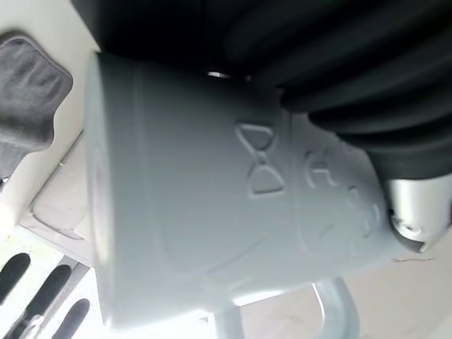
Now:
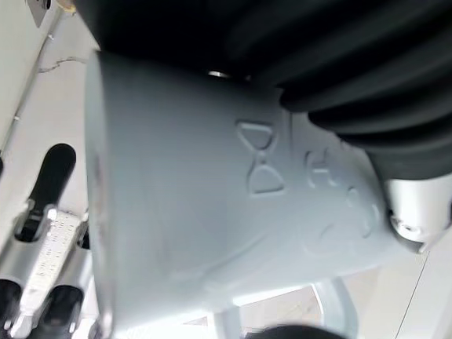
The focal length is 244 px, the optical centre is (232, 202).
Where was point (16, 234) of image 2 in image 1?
moved
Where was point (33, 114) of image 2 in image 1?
hidden
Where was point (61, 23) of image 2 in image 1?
hidden
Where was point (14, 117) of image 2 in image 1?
hidden
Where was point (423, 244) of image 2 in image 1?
on the gripper
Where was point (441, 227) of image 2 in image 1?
on the gripper
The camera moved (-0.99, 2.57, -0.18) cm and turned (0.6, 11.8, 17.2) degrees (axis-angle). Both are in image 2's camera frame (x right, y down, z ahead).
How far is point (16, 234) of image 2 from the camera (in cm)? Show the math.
Match in image 1: it moved, so can't triangulate
Estimated depth ≈ 10.7 cm
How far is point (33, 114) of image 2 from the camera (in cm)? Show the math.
Match in image 1: hidden, so can't triangulate
Estimated depth ≈ 57.0 cm
